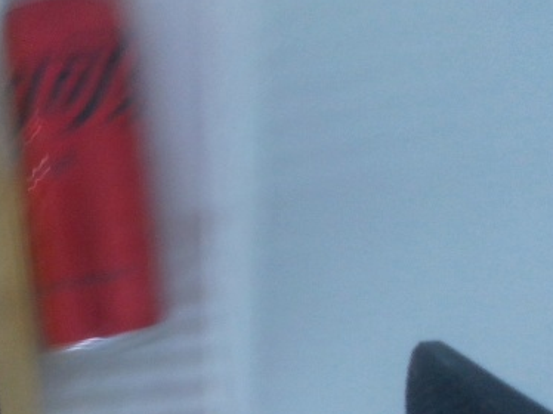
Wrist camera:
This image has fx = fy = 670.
Q1. Along the direction of approach, how far does the slim red can lie ahead of the tips? No need to be exact.
A1. ~15 centimeters

Q2. Whether the slim red can is to the gripper's right. Reply YES or NO.
A2. NO

